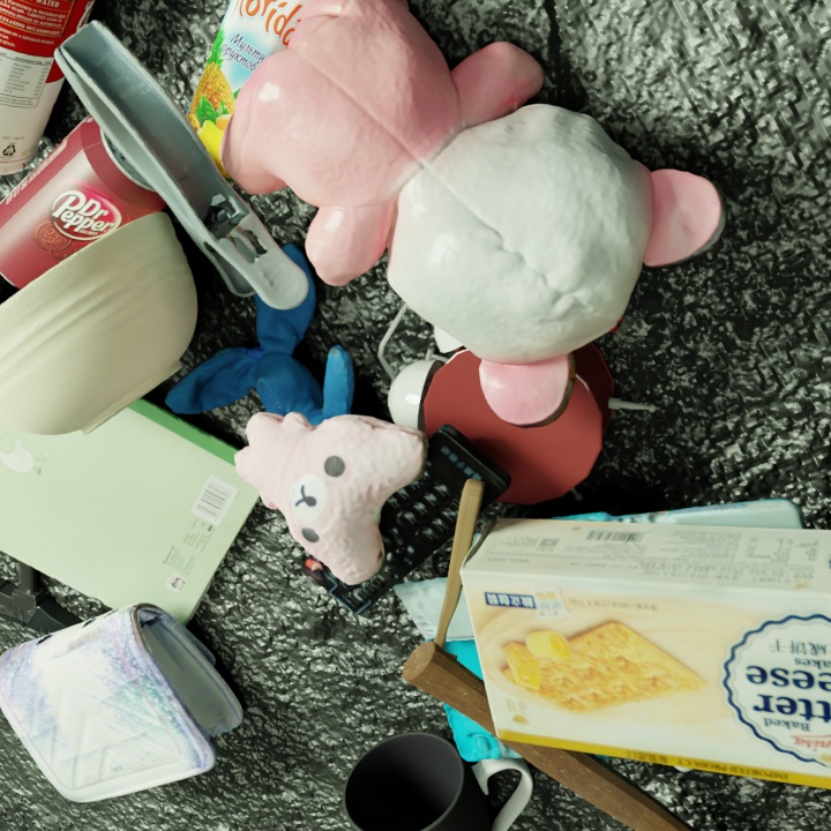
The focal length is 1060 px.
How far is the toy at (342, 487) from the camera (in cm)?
54.8
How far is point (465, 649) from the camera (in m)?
0.560
